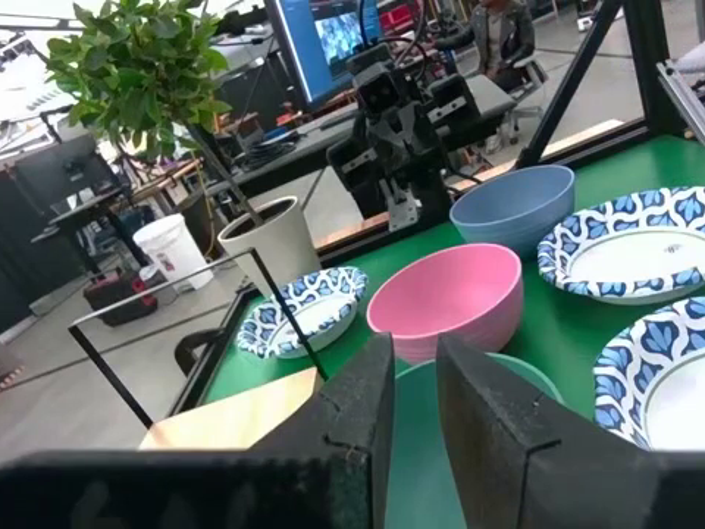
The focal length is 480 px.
Query: Which way is the grey-blue bowl located at (495, 225) from the fingertips, left or right, and how far? Roughly is fine.
Result: Right 125mm
Query: Which way is the pink bowl located at (453, 294) from the fingertips, left or right, and how far? Roughly is fine.
Result: Right 75mm
Query: Which way is the green bowl located at (423, 506) from the fingertips, left or right, and how far? Roughly is fine.
Result: Right 27mm
